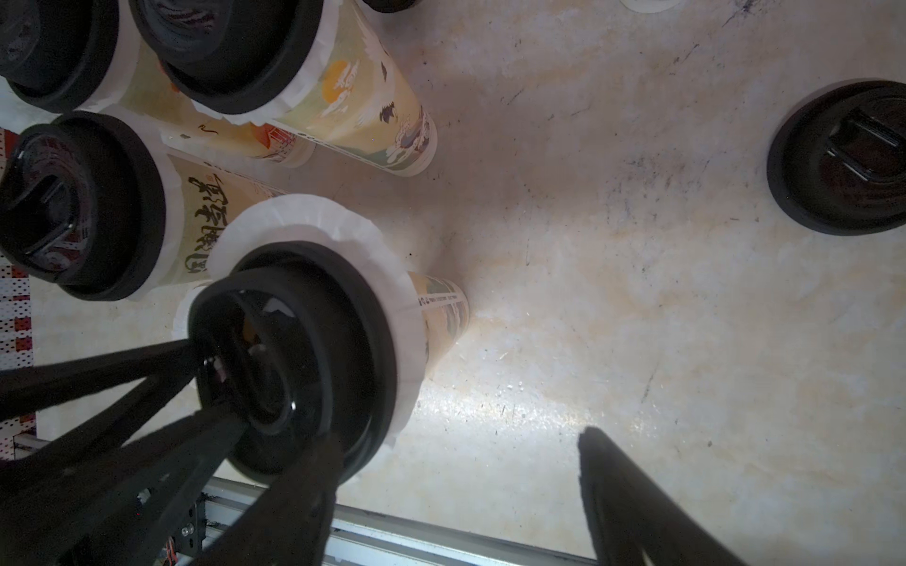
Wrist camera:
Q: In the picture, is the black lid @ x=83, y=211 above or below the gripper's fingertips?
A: Above.
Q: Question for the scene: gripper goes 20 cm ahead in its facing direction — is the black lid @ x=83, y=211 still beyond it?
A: No.
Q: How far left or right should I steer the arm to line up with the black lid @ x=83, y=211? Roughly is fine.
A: 18 cm to the left.
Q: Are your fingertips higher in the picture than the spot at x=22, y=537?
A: Yes.
